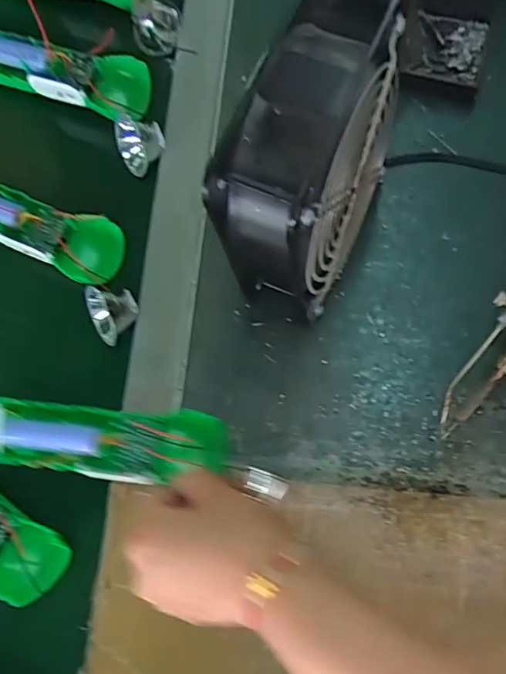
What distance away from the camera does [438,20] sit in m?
0.435

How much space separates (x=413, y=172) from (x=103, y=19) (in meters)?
0.272

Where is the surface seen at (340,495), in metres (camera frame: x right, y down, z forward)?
(0.062, 0.111, 0.343)

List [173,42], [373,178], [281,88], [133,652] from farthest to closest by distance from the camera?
[173,42]
[373,178]
[133,652]
[281,88]

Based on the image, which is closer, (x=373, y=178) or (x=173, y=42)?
(x=373, y=178)

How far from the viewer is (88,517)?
403mm

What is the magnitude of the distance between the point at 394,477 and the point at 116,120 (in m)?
0.332

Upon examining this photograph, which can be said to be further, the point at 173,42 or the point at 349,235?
the point at 173,42

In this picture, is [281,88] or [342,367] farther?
[342,367]

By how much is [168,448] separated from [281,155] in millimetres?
179

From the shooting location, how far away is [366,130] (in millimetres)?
315

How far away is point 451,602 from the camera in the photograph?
305mm

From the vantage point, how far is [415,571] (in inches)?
12.48

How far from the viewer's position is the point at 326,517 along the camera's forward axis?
339mm

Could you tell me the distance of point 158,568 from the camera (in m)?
0.256

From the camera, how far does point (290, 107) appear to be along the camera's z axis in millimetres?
277

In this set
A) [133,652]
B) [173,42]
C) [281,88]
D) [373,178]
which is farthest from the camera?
[173,42]

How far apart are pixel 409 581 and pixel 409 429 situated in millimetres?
105

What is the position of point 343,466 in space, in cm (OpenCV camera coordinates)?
(6.5, 9.3, 35.4)

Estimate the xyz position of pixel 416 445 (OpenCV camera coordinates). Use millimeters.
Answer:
(118, 79, 353)

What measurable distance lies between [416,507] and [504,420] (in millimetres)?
91

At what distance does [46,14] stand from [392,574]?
508 mm

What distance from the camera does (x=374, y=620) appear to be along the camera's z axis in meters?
0.219
